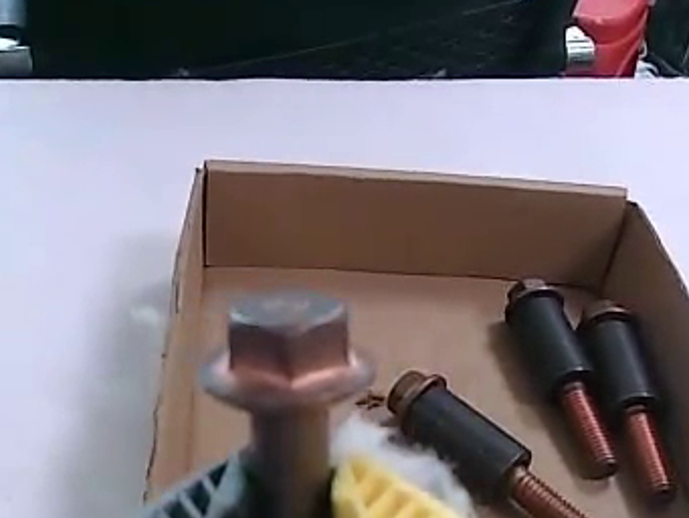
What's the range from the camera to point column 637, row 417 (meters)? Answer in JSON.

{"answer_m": 0.285}

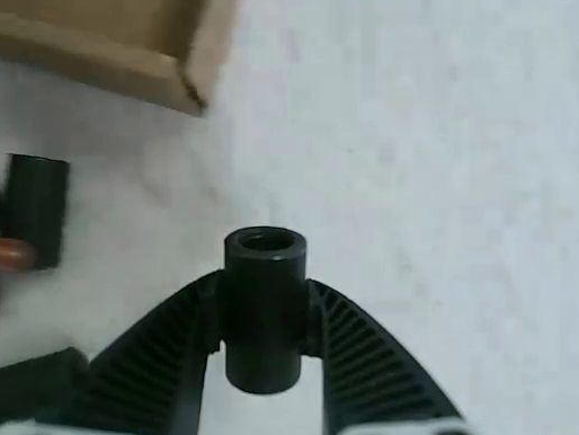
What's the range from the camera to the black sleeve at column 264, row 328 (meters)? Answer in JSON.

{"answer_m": 0.115}

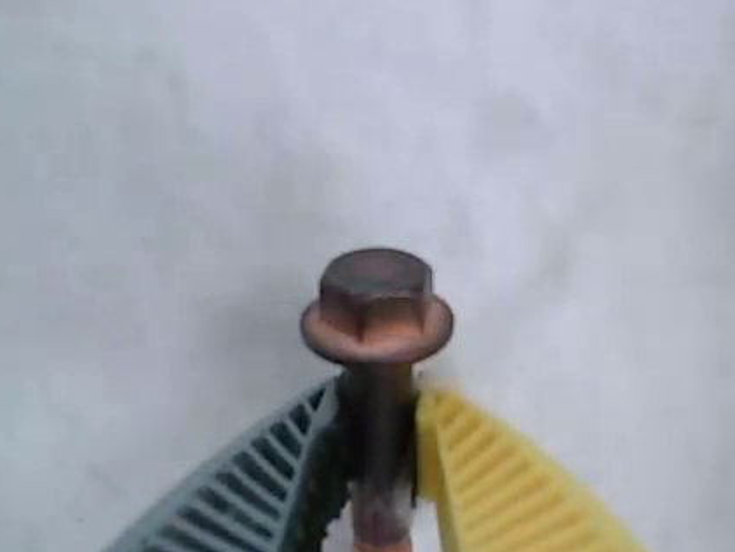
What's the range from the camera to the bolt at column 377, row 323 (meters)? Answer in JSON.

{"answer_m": 0.110}

